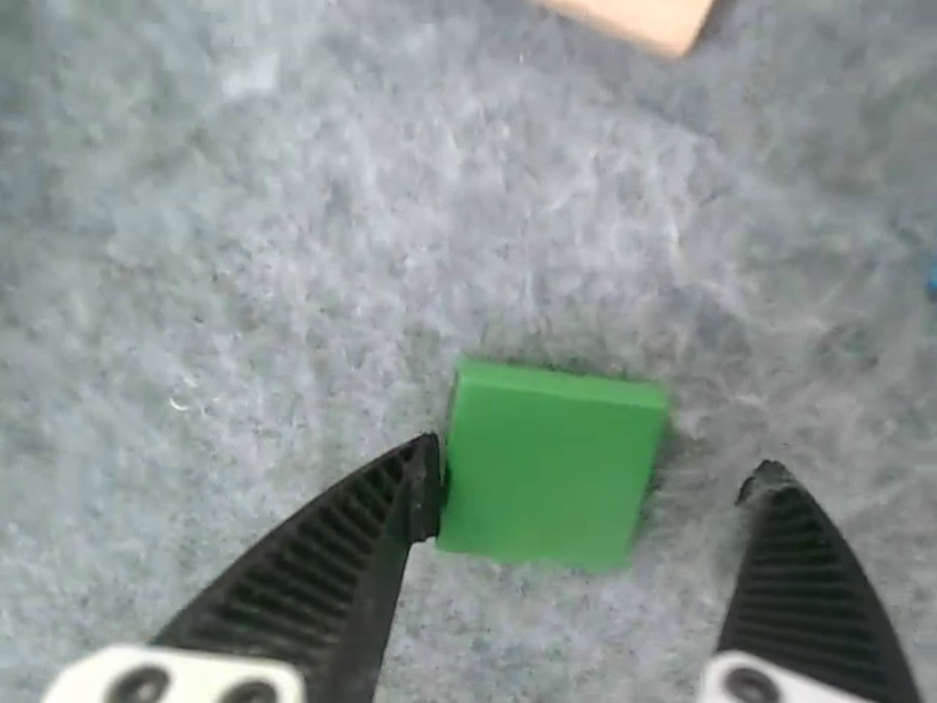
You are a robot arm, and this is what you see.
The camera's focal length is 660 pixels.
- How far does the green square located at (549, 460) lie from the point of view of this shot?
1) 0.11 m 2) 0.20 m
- 1
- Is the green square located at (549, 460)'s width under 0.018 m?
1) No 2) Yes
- 1
